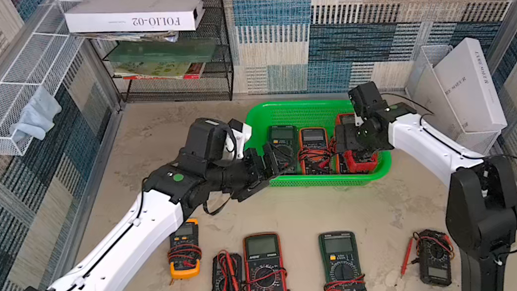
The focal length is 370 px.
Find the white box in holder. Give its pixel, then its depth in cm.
(464, 77), 98.3 cm
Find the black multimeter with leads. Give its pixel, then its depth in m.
(226, 267), 0.839 m
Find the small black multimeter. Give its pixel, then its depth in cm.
(426, 275), 83.3 cm
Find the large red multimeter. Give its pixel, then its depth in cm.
(265, 275), 83.0 cm
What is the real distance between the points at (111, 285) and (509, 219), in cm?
55.6
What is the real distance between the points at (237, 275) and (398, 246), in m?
0.39
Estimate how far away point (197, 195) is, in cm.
57.1
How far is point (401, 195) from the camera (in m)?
1.00
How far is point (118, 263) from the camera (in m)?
0.45
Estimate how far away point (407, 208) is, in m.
0.98
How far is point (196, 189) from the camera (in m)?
0.56
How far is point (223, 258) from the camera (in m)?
0.86
